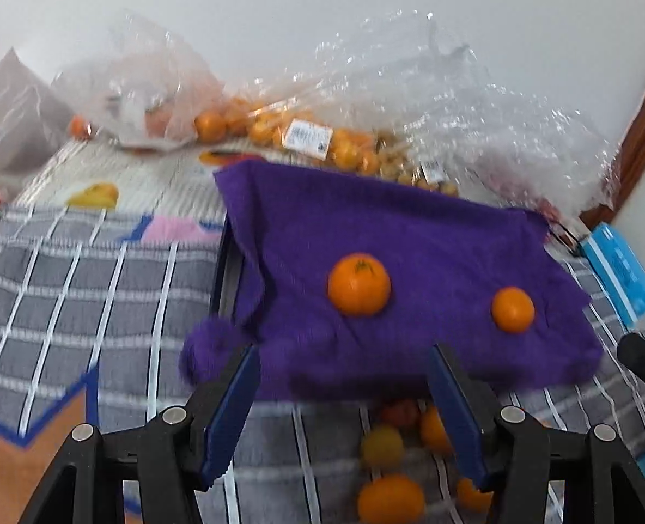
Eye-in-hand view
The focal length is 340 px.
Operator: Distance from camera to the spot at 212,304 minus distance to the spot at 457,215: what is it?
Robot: Roughly -0.163 m.
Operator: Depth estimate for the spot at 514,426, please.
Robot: Its depth is about 0.061 m.
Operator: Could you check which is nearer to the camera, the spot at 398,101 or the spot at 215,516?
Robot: The closer one is the spot at 215,516.
